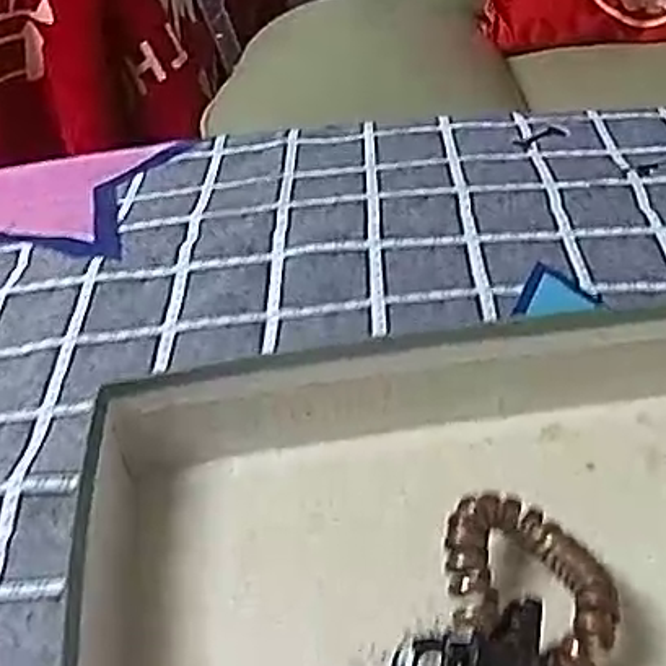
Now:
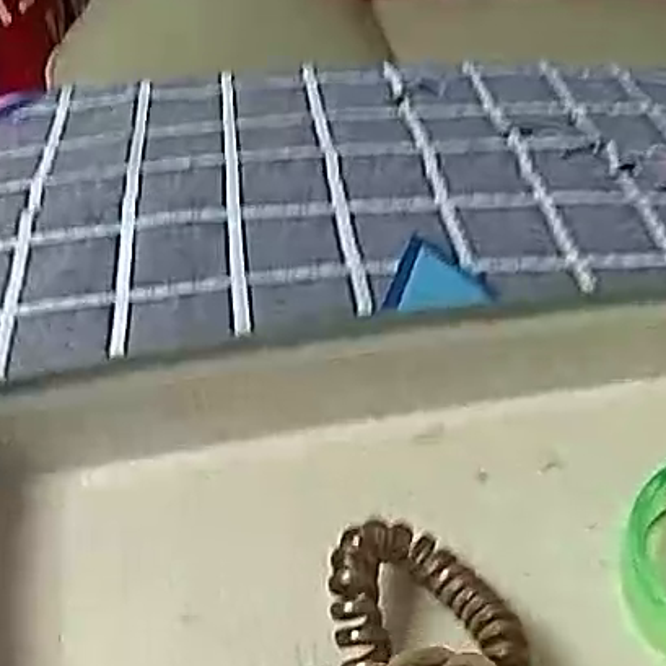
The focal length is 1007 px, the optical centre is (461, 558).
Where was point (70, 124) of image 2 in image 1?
[225, 167]
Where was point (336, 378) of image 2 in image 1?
[459, 378]
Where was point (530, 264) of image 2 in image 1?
[644, 286]
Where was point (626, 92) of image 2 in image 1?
out of view
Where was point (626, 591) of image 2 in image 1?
out of view
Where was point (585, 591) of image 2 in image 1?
out of view
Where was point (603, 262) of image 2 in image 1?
out of view
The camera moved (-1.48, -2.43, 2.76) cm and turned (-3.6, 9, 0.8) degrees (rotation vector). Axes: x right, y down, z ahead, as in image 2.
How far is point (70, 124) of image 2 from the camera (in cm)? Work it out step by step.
Match in image 1: (225, 167)
Lens distortion: too large to triangulate
Depth ~ 39.3 cm
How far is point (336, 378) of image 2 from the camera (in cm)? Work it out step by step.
Match in image 1: (459, 378)
Lens distortion: small
With the camera's turn undone = (459, 378) rotated by (3.6, -9, -0.8) degrees = (295, 310)
Disparity in y = 310 - 378 = -68 px
Pixels from centre = 310 - 558 = -248 px
Depth = (focal length * move down - pixels from centre * move ahead) / disparity = (1007 * (-2.43) - (-248) * 2.76) / (-68) = (-2447.01 - (-684.48)) / (-68) = -1762.53 / (-68) = 25.9 cm
